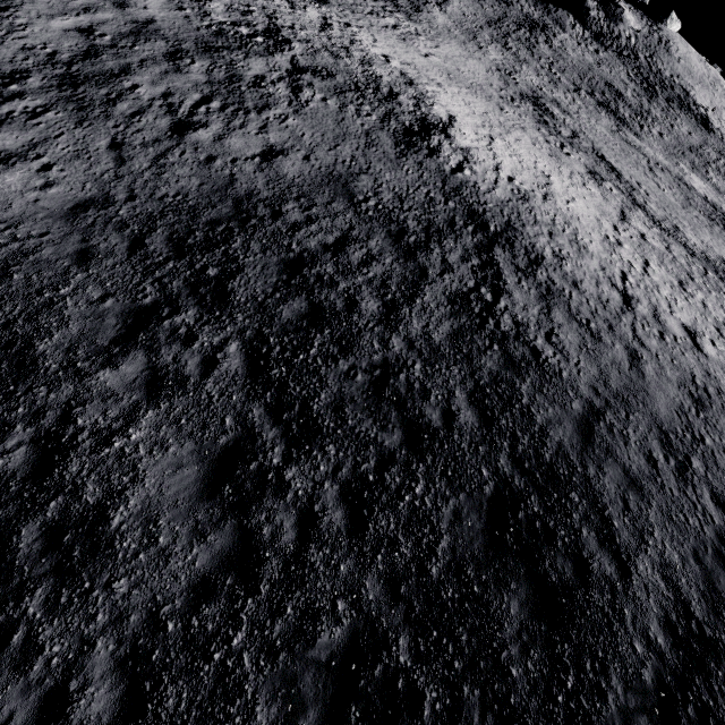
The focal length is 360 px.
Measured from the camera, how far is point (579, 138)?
32.3 m

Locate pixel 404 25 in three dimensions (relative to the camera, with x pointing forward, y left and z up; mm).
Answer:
(33531, -3929, 31174)

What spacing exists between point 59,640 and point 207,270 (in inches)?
312

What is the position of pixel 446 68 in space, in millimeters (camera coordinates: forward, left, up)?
(30141, -7017, 24442)

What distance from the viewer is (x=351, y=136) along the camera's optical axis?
1567 cm

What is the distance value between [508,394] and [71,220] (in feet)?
40.8

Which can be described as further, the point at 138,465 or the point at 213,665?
the point at 138,465

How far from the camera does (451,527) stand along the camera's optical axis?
297 inches

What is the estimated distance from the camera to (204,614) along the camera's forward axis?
233 inches

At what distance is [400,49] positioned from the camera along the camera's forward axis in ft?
92.3

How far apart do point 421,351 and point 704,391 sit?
1048 cm

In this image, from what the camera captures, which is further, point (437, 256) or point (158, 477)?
point (437, 256)

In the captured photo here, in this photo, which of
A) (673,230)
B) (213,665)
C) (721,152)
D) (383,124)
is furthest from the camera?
(721,152)

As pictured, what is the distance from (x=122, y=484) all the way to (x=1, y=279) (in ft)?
18.8

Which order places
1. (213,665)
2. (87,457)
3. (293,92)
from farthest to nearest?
(293,92) > (87,457) > (213,665)

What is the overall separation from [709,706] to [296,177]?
16.8 meters

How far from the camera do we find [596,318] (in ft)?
43.2

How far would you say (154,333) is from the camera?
8406 mm

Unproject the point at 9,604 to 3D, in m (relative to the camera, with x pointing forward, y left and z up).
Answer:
(5.51, 5.36, -3.67)

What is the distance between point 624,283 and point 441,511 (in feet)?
46.5

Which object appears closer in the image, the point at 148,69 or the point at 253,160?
the point at 253,160

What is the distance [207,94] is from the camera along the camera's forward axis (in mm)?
14055

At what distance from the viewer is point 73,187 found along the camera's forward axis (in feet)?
32.8
